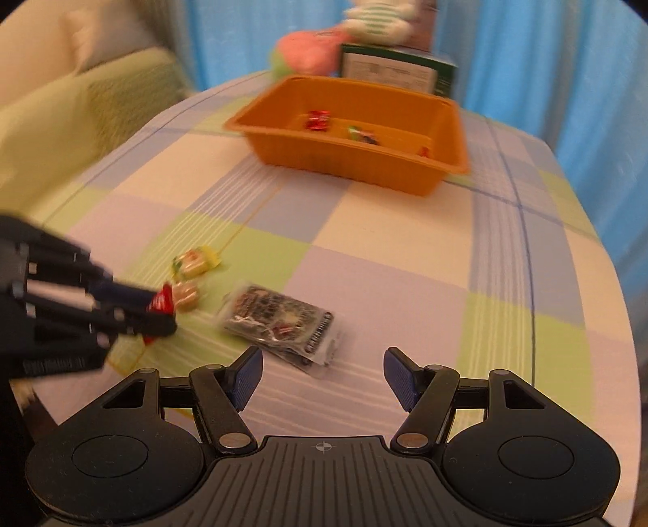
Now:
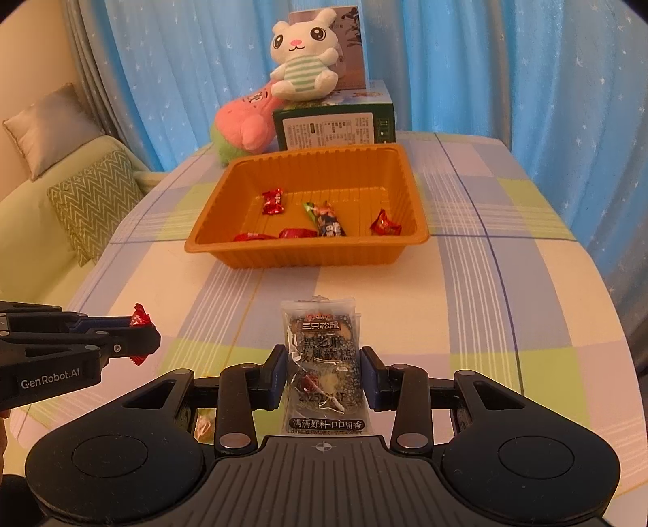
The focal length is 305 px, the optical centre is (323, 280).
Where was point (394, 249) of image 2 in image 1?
[432, 177]
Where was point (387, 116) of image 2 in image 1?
[448, 77]
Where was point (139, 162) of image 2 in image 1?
[187, 79]
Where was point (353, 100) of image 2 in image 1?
[419, 54]
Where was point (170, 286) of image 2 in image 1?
[194, 168]
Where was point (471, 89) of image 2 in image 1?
[530, 89]
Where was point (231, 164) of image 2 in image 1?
[286, 77]
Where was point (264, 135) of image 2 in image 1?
[323, 65]
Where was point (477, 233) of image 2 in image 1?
[511, 200]
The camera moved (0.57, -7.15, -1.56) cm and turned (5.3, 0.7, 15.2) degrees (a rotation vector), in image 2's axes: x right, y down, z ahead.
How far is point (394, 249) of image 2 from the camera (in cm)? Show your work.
Match in image 1: (432, 177)
Lens distortion: too large to triangulate
Estimated depth ≈ 31.8 cm
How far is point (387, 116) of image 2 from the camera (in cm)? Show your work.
Match in image 1: (448, 77)
Lens distortion: too large to triangulate
Estimated depth ≈ 42.8 cm
